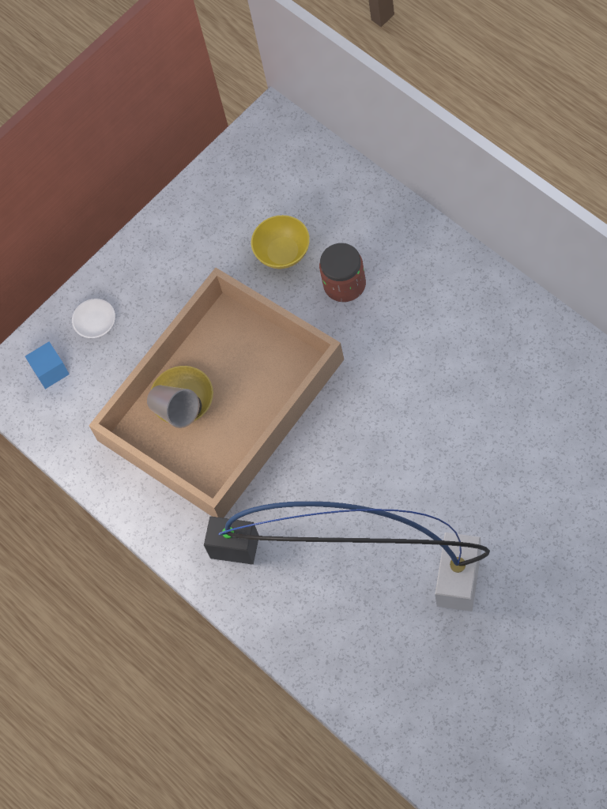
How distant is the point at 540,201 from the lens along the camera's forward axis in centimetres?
315.0

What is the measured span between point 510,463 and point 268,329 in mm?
545

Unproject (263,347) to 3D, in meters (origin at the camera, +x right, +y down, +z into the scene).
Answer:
(-0.078, -0.111, 3.448)

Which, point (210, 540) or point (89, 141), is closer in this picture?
point (210, 540)

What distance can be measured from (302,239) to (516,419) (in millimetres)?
569

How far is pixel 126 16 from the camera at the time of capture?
3583 mm

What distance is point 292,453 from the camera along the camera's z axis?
3.354 m

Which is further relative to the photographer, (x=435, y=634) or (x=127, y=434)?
(x=127, y=434)

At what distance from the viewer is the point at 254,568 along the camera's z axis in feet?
10.726

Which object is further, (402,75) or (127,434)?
(402,75)

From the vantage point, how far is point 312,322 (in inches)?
136.26

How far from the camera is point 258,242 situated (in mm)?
3519

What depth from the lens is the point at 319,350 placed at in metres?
3.423

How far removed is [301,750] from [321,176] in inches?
48.09

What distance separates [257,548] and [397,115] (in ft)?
2.794

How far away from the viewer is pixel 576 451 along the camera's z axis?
3291 mm

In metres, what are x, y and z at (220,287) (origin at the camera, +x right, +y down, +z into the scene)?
(-0.162, -0.231, 3.485)
